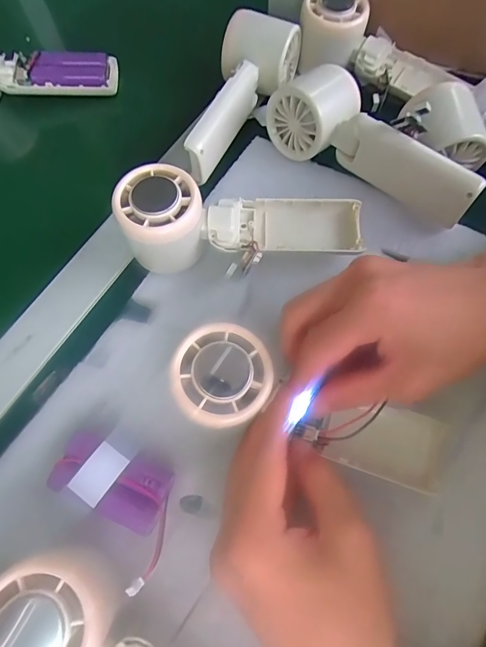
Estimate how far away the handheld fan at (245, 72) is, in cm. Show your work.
Endpoints: (262, 13), (199, 185)
Physical size: about 14.8 cm
Size in the image = sqrt((262 - 199)^2 + (185 - 13)^2) = 183 px
Focal length: about 400 px
Distance = focal length * physical size / size in the image = 400 * 14.8 / 183 = 32.3 cm
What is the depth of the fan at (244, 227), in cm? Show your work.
Endpoints: (113, 214), (360, 214)
Physical size: about 17.0 cm
Size in the image = 360 - 113 = 247 px
Distance = focal length * physical size / size in the image = 400 * 17.0 / 247 = 27.5 cm
